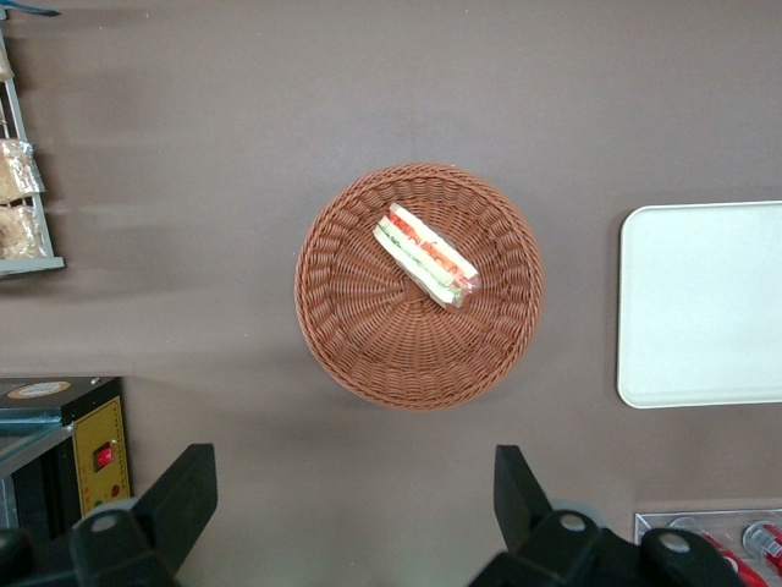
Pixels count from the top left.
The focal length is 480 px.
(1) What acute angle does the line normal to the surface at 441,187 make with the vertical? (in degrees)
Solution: ~60 degrees
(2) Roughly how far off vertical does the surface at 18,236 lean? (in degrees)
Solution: ~71 degrees
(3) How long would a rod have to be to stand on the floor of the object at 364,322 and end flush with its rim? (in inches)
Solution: ~1.8 inches
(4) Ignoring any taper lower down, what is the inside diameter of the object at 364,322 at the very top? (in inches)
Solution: ~10.9 inches
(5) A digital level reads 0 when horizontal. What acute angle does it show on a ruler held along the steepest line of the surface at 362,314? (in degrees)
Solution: ~2 degrees
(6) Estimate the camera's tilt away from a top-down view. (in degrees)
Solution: ~7 degrees
